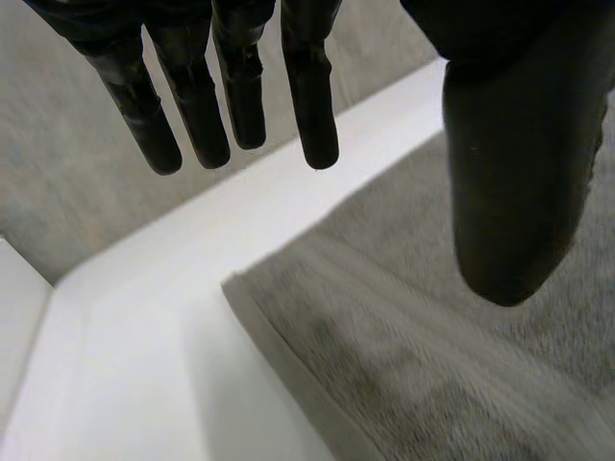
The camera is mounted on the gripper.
Query: Range to the surface at 74,157?
A: 52.5 centimeters
B: 35.1 centimeters
Result: A
Query: Range to the surface at 196,414?
A: 24.1 centimeters
B: 104.1 centimeters
C: 64.0 centimeters
D: 39.3 centimeters
Result: A
Query: Range to the surface at 379,51?
A: 66.1 centimeters
B: 125.9 centimeters
Result: A
Query: Range to the surface at 197,242?
A: 46.6 centimeters
B: 30.7 centimeters
Result: A
Query: Range to the surface at 295,402?
A: 38.8 centimeters
B: 22.3 centimeters
Result: B
Query: Range to the surface at 571,367?
A: 10.1 centimeters
B: 18.0 centimeters
Result: B
